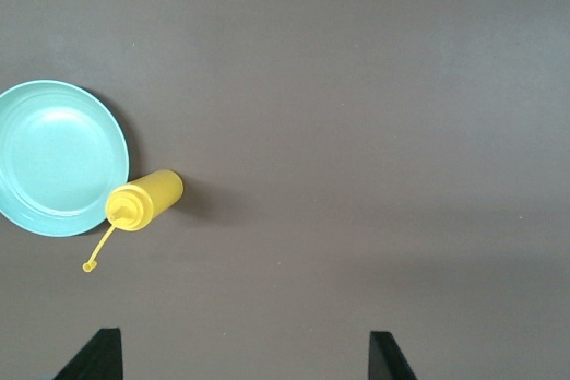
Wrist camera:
alignment move for the yellow squeeze bottle at x=137, y=201? Answer in cm. Answer in JSON. Use signs: + is right and up.

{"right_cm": -12.2, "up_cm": 1.7}

what's the forward distance to the yellow squeeze bottle at x=137, y=201 from the fingertips along the gripper's axis
Answer in cm. Answer in JSON.

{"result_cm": 24.9}

